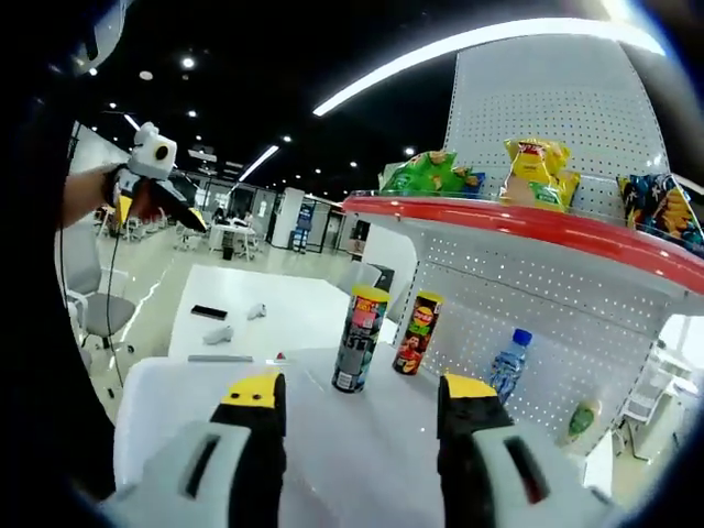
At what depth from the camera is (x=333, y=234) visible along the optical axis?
7.30m

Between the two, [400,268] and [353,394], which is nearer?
[353,394]

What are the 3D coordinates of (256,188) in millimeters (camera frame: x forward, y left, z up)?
(6915, 3551, 2554)

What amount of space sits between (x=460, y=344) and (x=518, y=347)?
0.20 meters

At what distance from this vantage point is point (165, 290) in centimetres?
234.8

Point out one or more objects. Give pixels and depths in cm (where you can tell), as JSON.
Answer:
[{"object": "yellow lid", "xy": [372, 294], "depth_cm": 37.9}, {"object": "small green-labelled bottle", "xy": [581, 421]}, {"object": "green bag", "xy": [430, 174], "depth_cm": 45.1}, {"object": "white table", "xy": [253, 297], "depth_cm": 119.5}, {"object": "yellow bag", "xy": [537, 171], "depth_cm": 23.3}, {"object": "white counter", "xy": [319, 435], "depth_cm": 28.6}]

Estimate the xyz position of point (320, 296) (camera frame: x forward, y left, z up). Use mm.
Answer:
(1583, 292, -220)

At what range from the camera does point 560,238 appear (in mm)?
163

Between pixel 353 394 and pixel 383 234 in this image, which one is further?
pixel 383 234

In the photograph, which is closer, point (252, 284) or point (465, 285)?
point (465, 285)

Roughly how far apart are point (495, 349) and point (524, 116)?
24.53 inches

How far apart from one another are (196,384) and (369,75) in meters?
2.13

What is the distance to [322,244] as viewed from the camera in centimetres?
727.4

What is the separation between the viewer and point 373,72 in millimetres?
1384

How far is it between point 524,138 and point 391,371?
697mm

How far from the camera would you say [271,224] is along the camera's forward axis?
23.128 feet

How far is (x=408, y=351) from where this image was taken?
0.51 m

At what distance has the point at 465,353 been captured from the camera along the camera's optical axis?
0.52 m
